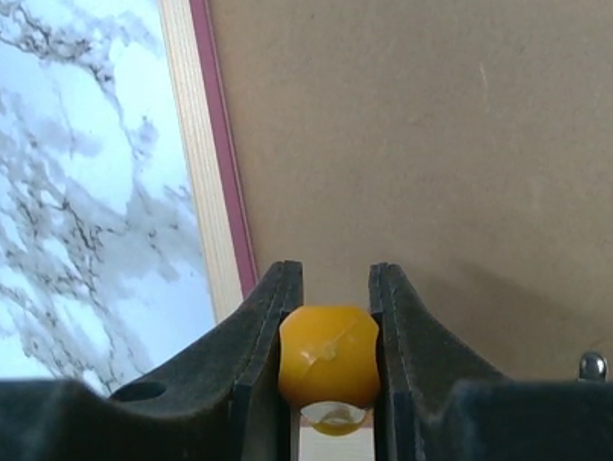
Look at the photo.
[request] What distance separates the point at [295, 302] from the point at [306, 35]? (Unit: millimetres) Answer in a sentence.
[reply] A string stretched from the point at [295, 302] to the point at [306, 35] would measure 114 millimetres.
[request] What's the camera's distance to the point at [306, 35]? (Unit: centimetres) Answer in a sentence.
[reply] Looking through the camera, the point at [306, 35] is about 19.9 centimetres away.
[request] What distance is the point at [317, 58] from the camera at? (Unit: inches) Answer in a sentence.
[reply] In camera coordinates, the point at [317, 58] has a depth of 7.8 inches.
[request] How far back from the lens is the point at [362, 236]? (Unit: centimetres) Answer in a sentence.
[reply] Relative to the camera, the point at [362, 236] sits at a depth of 19.5 centimetres.
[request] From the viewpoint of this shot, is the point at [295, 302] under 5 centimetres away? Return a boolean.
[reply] False
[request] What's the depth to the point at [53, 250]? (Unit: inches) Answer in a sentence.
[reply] Measured from the camera, the point at [53, 250] is 11.9 inches away.
